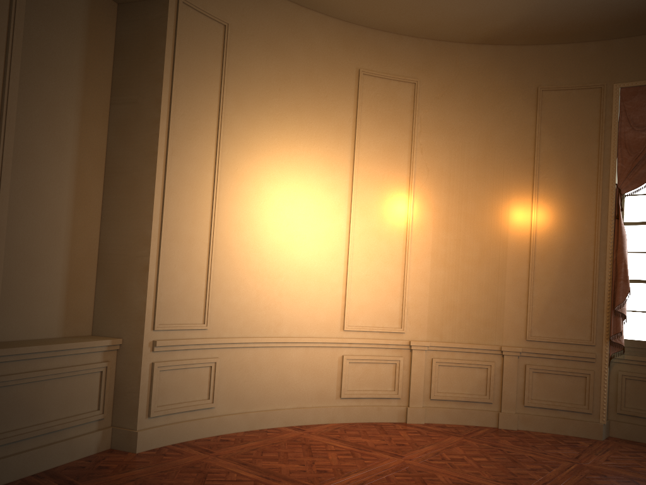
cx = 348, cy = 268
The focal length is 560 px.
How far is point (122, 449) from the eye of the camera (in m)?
4.48

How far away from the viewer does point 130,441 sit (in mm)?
4462

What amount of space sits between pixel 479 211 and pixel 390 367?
78.1 inches

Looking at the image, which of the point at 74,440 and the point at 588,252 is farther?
the point at 588,252

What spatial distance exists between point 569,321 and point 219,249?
12.3 feet

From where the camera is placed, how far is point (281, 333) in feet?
18.3

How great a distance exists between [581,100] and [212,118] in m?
3.95

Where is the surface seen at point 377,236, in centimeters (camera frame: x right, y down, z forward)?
(31, -35, 609)

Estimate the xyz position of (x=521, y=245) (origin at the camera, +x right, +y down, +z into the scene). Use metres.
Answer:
(1.91, -0.25, 6.18)

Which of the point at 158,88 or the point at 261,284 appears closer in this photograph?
the point at 158,88

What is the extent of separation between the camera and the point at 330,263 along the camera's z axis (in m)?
5.88

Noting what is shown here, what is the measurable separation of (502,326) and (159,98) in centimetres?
415

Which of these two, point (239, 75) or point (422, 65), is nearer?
point (239, 75)

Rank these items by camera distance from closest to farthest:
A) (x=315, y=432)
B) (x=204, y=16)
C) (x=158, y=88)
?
(x=158, y=88) < (x=204, y=16) < (x=315, y=432)

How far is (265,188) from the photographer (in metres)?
5.48

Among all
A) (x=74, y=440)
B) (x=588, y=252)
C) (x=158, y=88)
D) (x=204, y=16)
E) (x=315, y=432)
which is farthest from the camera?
(x=588, y=252)

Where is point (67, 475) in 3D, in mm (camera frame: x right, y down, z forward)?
(-1938, 1429, 3857)

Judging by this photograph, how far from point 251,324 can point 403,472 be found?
2001 mm

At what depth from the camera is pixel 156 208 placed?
15.0ft

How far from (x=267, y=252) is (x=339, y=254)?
0.82m

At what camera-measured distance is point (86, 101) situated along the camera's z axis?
4532mm

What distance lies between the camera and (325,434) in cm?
537

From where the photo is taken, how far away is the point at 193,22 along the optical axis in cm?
485
